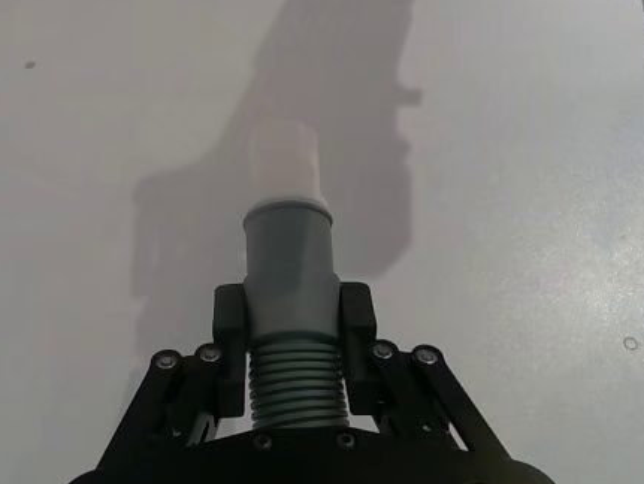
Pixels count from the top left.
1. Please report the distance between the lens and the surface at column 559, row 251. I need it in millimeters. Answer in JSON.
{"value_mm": 246}
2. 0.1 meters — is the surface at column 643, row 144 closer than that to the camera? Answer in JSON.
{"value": false}
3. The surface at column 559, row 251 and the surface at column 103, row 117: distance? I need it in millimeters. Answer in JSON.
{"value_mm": 220}
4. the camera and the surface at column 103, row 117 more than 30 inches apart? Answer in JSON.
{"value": false}
